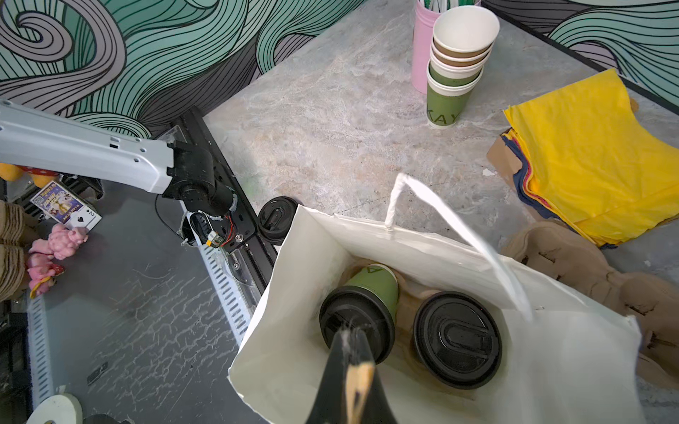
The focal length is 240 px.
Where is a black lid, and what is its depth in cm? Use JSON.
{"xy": [456, 336], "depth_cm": 25.8}
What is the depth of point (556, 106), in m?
0.409
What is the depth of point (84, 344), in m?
0.449
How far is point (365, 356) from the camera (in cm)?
8.3
